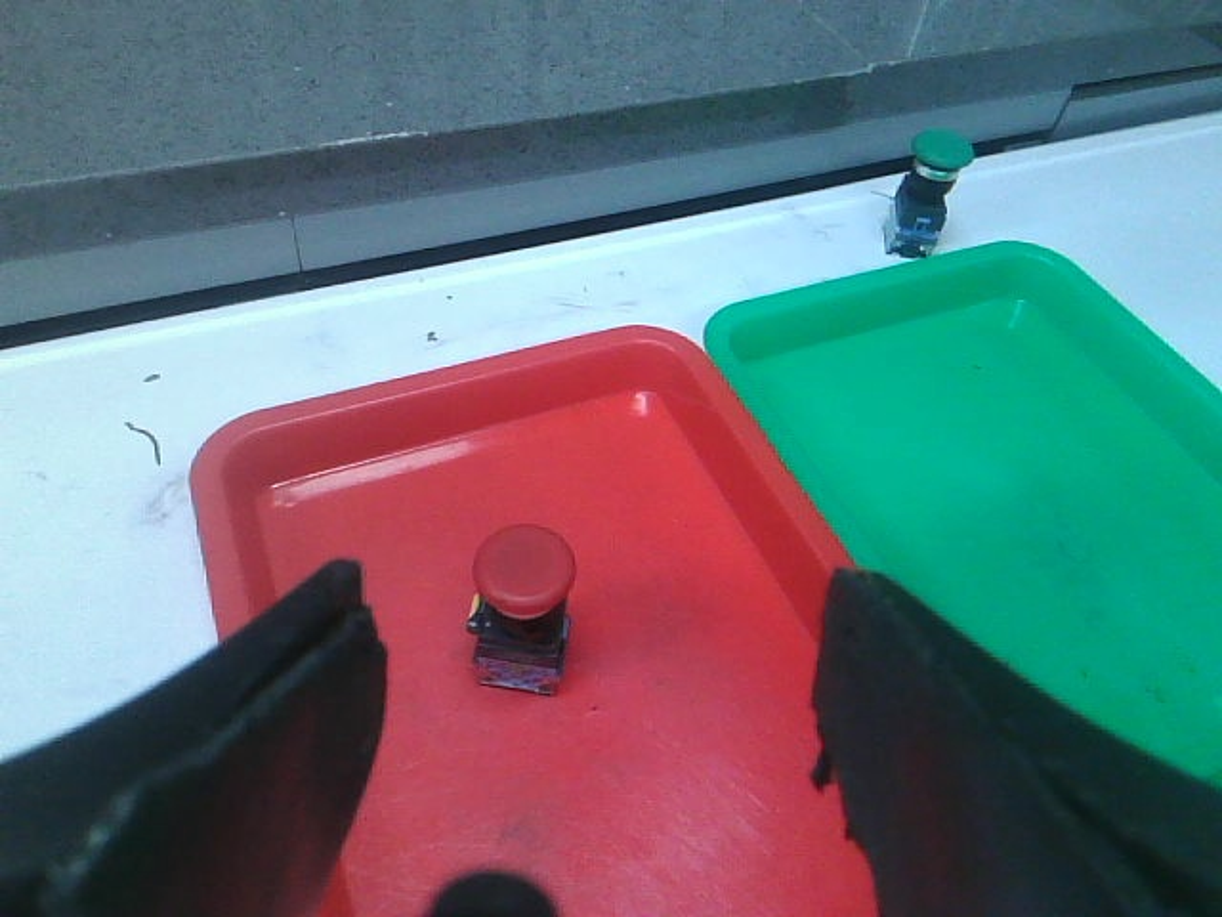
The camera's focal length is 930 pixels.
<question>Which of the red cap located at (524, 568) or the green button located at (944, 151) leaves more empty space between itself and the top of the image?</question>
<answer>the red cap</answer>
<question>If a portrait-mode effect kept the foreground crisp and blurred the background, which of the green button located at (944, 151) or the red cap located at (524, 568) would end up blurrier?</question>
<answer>the green button</answer>
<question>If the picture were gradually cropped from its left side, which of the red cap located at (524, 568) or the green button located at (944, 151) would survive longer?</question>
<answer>the green button</answer>
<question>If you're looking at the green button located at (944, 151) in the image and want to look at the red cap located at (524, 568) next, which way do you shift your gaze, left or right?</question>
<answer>left</answer>
